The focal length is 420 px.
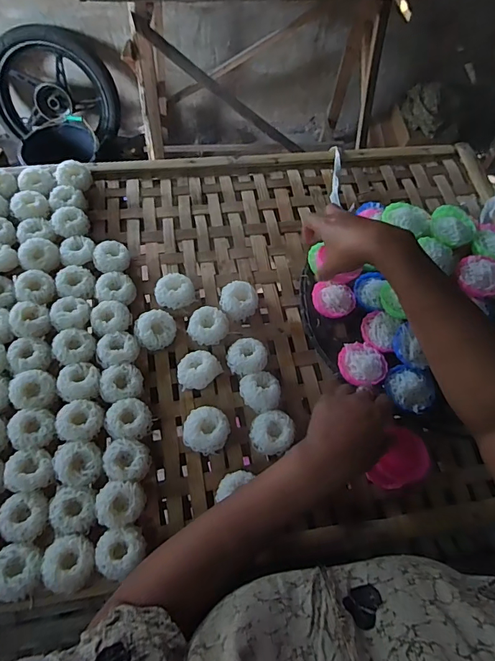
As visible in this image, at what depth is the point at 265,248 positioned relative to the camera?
654 mm

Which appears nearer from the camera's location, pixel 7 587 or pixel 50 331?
pixel 7 587

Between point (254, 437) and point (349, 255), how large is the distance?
0.782 feet

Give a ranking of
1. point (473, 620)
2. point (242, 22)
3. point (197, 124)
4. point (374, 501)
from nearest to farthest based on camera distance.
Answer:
1. point (473, 620)
2. point (374, 501)
3. point (242, 22)
4. point (197, 124)

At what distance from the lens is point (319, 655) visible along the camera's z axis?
27.5 cm

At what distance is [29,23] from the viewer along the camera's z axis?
171.5 cm

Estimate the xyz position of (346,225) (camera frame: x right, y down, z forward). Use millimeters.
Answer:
(111, -118, 472)

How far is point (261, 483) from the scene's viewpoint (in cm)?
39.0

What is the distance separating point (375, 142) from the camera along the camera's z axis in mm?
2276

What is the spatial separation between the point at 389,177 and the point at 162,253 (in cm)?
42.6

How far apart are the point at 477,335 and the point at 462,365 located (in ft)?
0.10

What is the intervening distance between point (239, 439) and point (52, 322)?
28.5 cm

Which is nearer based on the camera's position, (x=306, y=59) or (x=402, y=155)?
(x=402, y=155)

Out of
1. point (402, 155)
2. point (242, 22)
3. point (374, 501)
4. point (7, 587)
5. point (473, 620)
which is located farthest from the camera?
point (242, 22)

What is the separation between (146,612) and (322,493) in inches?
7.11

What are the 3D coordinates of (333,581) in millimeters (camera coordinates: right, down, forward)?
(68, 201, 336)

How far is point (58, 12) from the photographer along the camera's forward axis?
1699 millimetres

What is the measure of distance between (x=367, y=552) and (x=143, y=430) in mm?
289

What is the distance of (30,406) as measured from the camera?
49.1 cm

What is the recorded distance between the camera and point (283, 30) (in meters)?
1.65

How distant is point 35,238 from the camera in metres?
0.59

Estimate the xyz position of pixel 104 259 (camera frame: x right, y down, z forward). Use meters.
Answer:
(-0.199, -0.099, 0.585)
